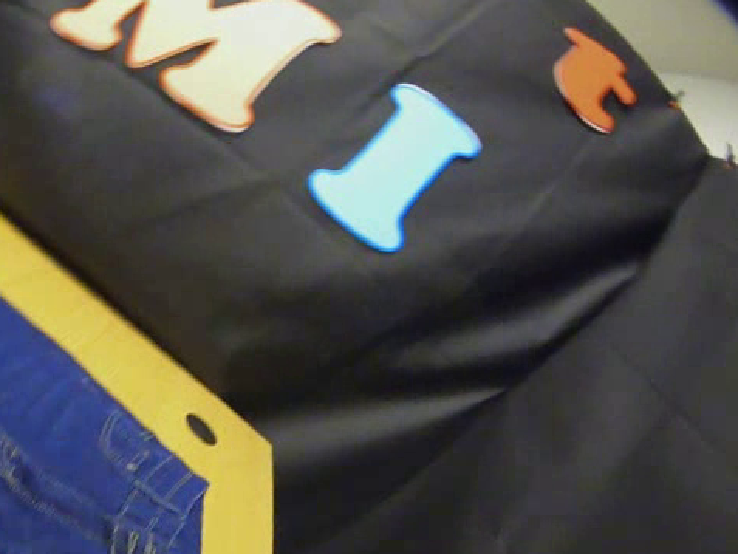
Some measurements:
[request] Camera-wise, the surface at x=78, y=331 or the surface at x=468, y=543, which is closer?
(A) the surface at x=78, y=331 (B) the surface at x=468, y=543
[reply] A
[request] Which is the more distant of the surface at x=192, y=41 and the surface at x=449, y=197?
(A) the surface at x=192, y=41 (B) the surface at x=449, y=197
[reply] B
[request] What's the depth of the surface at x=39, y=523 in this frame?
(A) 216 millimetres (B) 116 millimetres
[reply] A
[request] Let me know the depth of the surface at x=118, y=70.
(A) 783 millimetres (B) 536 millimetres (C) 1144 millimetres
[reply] B
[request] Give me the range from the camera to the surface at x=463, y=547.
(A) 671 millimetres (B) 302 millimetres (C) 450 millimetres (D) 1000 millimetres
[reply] A
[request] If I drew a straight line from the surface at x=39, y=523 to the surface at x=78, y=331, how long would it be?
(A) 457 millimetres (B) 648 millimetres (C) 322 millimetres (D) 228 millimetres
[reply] C
